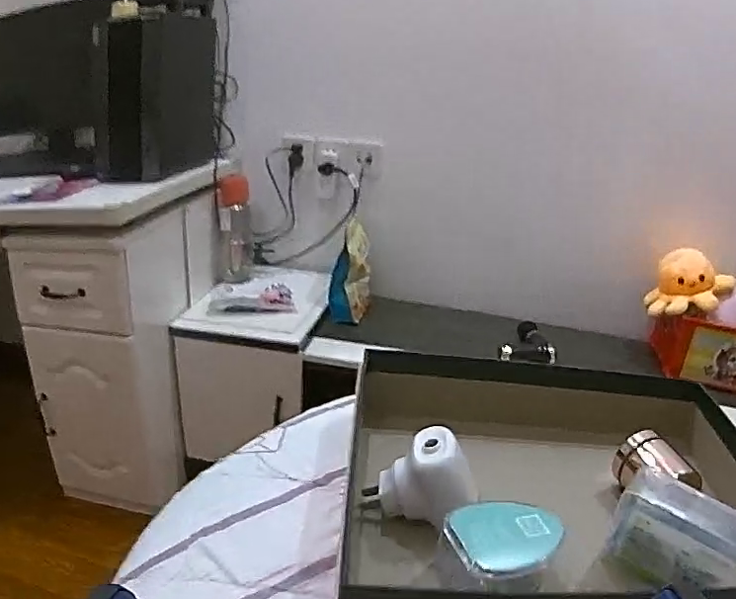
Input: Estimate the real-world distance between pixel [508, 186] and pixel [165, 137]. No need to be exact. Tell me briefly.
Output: The segment joining pixel [508, 186] and pixel [165, 137] has a length of 0.8 meters.
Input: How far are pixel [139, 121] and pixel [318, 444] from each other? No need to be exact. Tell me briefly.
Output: The straight-line distance between pixel [139, 121] and pixel [318, 444] is 1.0 meters.
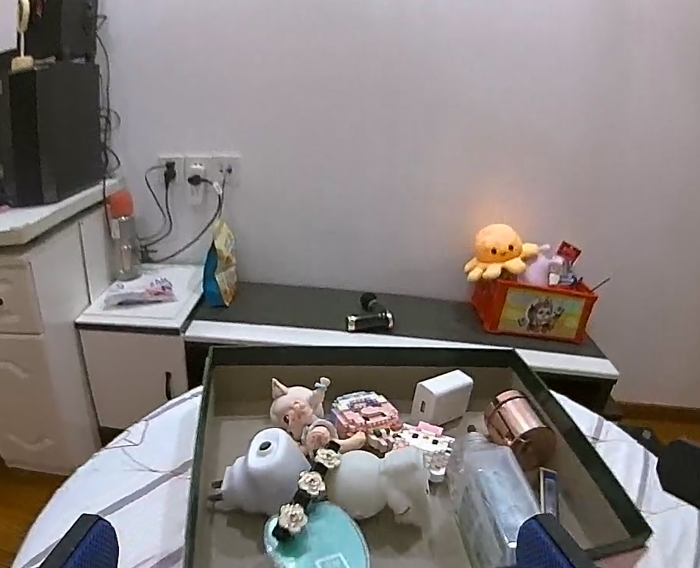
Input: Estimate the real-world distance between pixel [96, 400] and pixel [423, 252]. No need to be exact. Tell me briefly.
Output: The segment joining pixel [96, 400] and pixel [423, 252] has a length of 1.1 meters.
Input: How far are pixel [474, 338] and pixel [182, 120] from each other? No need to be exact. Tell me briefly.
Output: The straight-line distance between pixel [474, 338] and pixel [182, 120] is 1.0 meters.
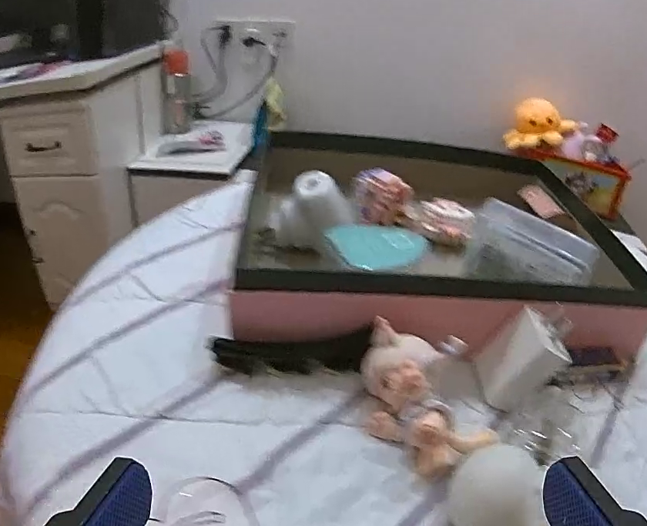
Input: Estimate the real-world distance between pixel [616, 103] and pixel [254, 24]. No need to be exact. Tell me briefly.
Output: The segment joining pixel [616, 103] and pixel [254, 24] has a length of 1.2 meters.
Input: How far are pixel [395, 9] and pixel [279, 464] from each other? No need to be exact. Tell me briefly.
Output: The straight-line distance between pixel [395, 9] and pixel [279, 464] is 1.4 meters.
